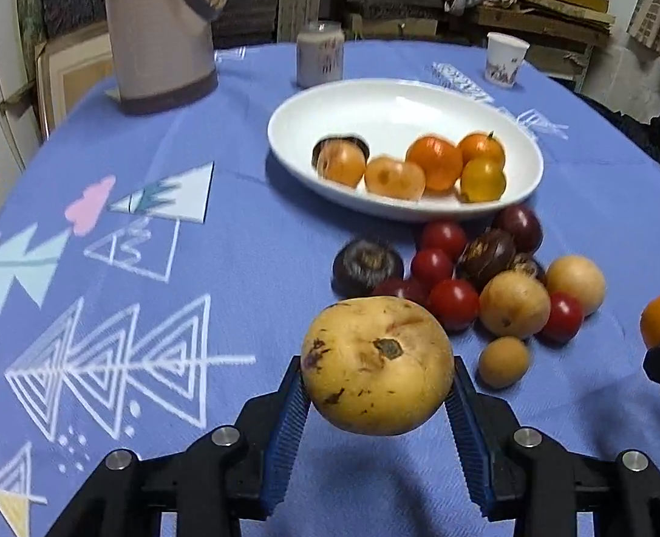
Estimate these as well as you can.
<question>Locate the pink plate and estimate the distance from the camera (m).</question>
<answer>not in frame</answer>
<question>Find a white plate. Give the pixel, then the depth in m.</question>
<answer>[407, 92], 0.409 meters</answer>
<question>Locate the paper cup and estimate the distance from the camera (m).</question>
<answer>[505, 58], 0.490 meters</answer>
